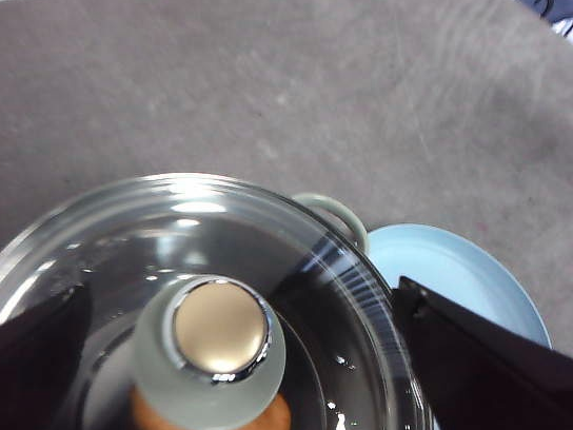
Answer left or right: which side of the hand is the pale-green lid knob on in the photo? Left.
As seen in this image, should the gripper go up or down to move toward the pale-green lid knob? Down.
